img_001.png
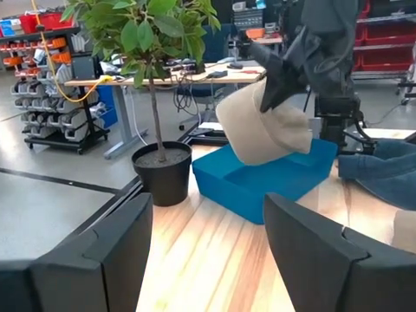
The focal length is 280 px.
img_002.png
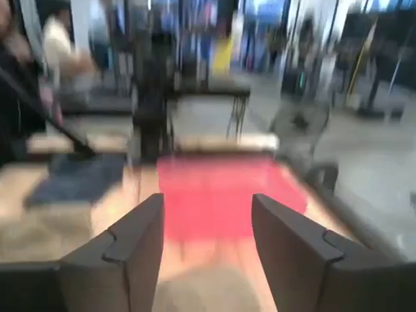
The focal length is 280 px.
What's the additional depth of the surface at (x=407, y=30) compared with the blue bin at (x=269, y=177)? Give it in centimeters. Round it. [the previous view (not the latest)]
317
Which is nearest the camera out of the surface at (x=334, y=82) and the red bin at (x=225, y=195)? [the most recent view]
red bin at (x=225, y=195)
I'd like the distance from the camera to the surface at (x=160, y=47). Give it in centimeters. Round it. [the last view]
51
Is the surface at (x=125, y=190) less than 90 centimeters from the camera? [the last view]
yes
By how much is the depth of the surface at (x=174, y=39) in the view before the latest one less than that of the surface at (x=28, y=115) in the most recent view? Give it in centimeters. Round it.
24
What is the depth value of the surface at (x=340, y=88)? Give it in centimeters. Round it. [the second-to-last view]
43
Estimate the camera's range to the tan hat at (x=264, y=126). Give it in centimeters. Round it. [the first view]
48
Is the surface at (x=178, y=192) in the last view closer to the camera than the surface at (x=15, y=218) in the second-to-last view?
yes
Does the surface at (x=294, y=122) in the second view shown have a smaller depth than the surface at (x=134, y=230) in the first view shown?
no
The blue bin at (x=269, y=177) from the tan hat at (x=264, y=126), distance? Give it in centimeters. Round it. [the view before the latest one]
18
